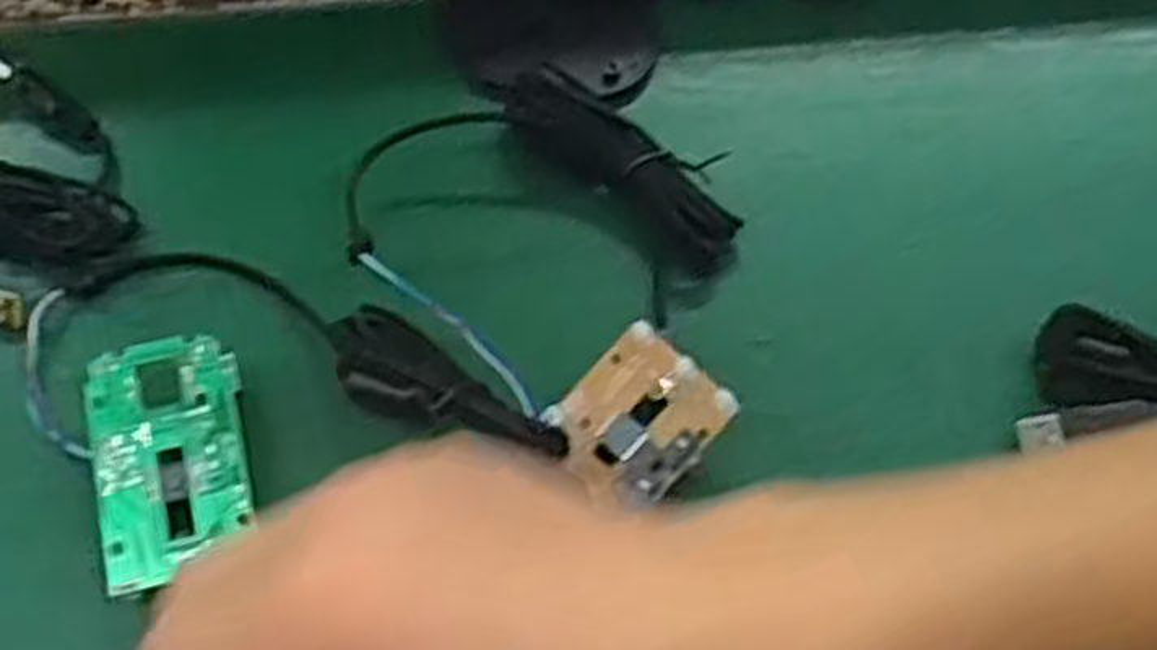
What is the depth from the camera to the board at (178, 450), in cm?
38.5
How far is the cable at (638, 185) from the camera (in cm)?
43.9
